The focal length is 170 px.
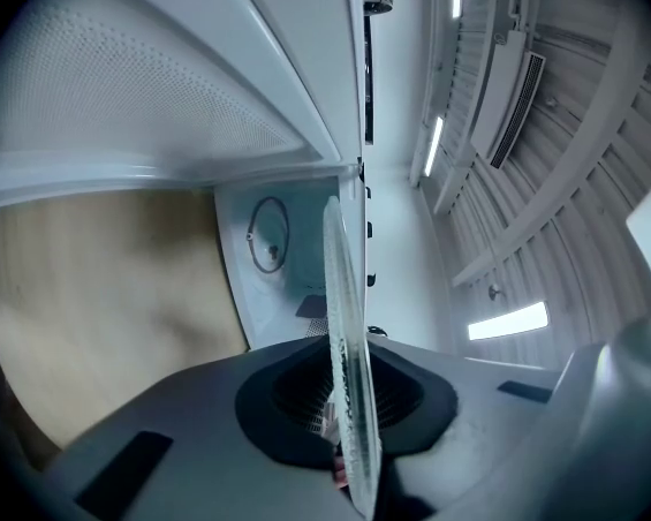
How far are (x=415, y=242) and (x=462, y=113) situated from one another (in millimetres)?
2534

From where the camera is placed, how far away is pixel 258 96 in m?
0.062

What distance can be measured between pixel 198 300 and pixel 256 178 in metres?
0.213

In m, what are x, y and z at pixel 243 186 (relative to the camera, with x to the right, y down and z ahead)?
(-0.124, -0.110, 0.238)

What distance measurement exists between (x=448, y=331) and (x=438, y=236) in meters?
1.858

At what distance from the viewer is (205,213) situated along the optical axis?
0.847 feet

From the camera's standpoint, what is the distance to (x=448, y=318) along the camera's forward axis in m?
2.482

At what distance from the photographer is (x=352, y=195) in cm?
21.1

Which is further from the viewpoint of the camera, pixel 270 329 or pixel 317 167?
pixel 270 329

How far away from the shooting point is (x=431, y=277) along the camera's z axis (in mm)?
2853

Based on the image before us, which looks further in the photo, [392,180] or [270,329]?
[392,180]

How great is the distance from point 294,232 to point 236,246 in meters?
0.226

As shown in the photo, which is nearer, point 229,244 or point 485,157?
point 229,244

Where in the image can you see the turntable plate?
(342, 302)

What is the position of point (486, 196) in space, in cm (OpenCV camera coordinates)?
(240.8, -94.1, 189.2)

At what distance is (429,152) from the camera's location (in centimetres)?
259.2

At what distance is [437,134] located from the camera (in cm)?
219.6

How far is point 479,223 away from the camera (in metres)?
2.168
